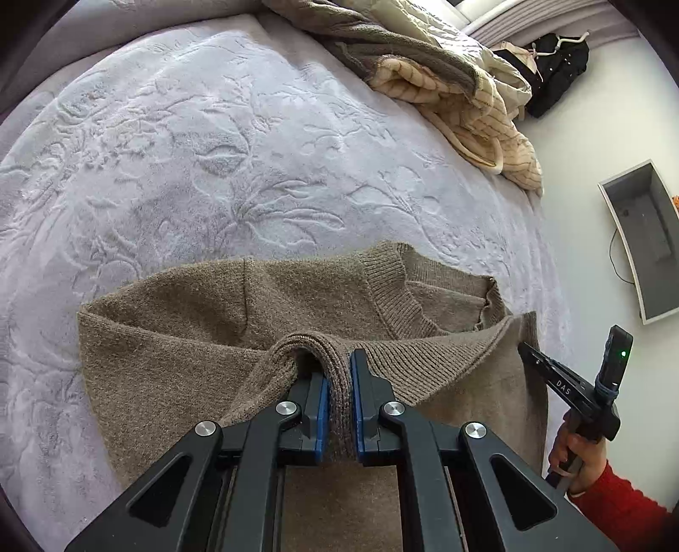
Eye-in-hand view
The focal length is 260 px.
what depth is the point at (273, 371) at
Reply in plain English.
Answer:
Its depth is about 4.2 inches.
what depth is the point at (397, 97) at
Reply in plain English.
Answer:
Its depth is about 10.9 inches.
what depth is the neckline at (394, 292) at
Reply in plain English.
Answer:
Its depth is about 6.7 inches.
what depth is the point at (377, 158) at
Reply in plain English.
Answer:
Its depth is about 8.1 inches.
what depth is the point at (385, 229) at
Reply in plain English.
Answer:
Its depth is about 7.4 inches.
what depth is the point at (280, 270) at
Reply in plain English.
Answer:
Its depth is about 5.4 inches.
Which one is more in the foreground, the point at (402, 127) or the point at (297, 421)? Reply in plain English.
Answer:
It looks like the point at (297, 421) is nearer.
